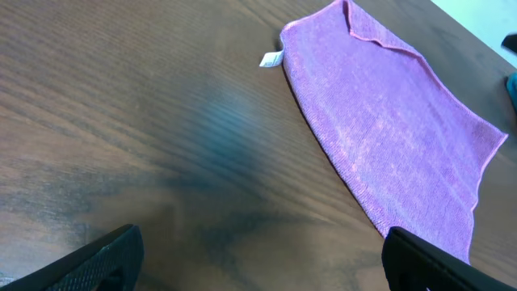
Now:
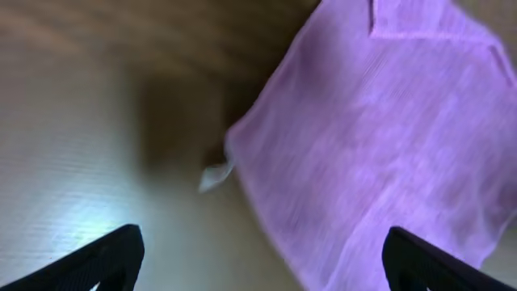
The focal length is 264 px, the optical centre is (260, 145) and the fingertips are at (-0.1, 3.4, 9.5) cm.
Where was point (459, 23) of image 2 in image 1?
[396, 40]
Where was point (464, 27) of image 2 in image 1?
[400, 43]
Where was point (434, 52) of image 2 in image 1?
[387, 56]
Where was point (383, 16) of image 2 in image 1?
[355, 26]
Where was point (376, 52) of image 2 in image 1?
[354, 44]
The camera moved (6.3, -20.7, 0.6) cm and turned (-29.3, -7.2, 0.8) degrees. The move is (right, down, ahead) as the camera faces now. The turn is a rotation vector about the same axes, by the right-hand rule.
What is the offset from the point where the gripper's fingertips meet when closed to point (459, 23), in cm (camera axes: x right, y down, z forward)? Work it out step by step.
In image 1: (396, 40)
Lens distortion: small
Corrected for the turn = (396, 40) rotated by (29.3, 7.2, -0.8) degrees = (525, -214)
Shift in y = -214 - 23 = -237 px
Pixels from centre = -214 - 145 = -359 px
Depth = (focal length · move down - pixels from centre · move ahead) / shift = (264 · (-20.7) - (-359) · 0.6) / (-237) = (-5464.8 - (-215.4)) / (-237) = -5249.4 / (-237) = 22.1 cm
Right of the camera ≈ 16.9 cm
Down from the camera ≈ -10.5 cm
Offset = (right, down, depth) - fingertips = (16.9, -10.5, 22.1) - (-0.1, 3.4, 9.5) = (17.0, -13.9, 12.6) cm
Is that point where the fingertips would close? no
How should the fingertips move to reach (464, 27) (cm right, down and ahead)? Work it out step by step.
In image 1: (400, 43)
Lens distortion: small
Corrected for the turn = (400, 43) rotated by (29.3, 7.2, -0.8) degrees = (530, -208)
Shift in y = -208 - 27 = -235 px
Pixels from centre = -208 - 145 = -353 px
Depth = (focal length · move down - pixels from centre · move ahead) / shift = (264 · (-20.7) - (-353) · 0.6) / (-235) = (-5464.8 - (-211.8)) / (-235) = -5253 / (-235) = 22.4 cm
Right of the camera ≈ 17.6 cm
Down from the camera ≈ -10.1 cm
Offset = (right, down, depth) - fingertips = (17.6, -10.1, 22.4) - (-0.1, 3.4, 9.5) = (17.7, -13.5, 12.9) cm
Is that point where the fingertips would close? no
